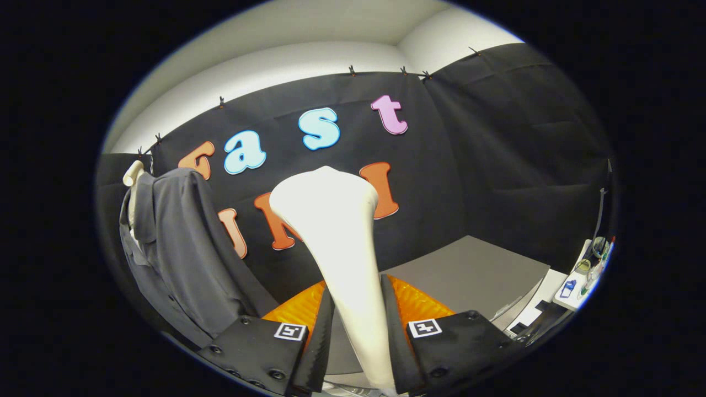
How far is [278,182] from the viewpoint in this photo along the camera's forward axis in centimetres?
84.7

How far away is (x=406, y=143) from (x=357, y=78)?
616mm

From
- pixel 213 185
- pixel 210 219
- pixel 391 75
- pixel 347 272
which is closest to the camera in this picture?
pixel 347 272

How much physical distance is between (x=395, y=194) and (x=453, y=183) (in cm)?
47.9

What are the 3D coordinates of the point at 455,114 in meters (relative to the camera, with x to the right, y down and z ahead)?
(0.697, -0.735, 0.978)

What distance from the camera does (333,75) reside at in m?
0.864

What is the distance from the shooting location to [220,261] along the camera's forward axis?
21.1cm

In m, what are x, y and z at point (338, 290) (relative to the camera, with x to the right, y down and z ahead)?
(-0.012, 0.065, 0.109)

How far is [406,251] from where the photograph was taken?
1086 mm

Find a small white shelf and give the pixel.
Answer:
(579, 281)

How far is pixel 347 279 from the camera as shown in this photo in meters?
0.109

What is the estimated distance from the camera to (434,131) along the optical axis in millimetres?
1081

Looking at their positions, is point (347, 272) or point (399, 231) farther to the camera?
point (399, 231)

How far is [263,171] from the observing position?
819 millimetres

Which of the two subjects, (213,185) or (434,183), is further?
(434,183)

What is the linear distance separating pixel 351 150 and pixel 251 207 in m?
0.632

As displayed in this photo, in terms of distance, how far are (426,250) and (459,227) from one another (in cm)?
35.3

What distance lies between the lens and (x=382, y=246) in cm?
103.2
